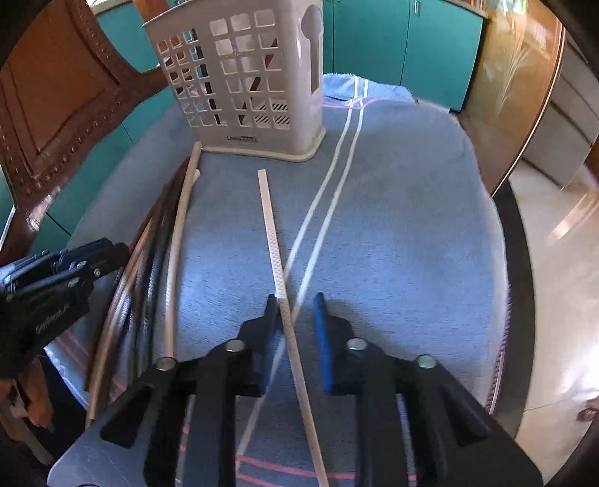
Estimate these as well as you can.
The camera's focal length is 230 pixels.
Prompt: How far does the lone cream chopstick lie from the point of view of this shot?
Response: 16.8 cm

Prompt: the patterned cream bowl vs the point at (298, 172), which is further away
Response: no patterned cream bowl in this image

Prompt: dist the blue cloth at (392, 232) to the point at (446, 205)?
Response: 6.7 cm

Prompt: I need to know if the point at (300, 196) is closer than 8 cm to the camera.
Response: no

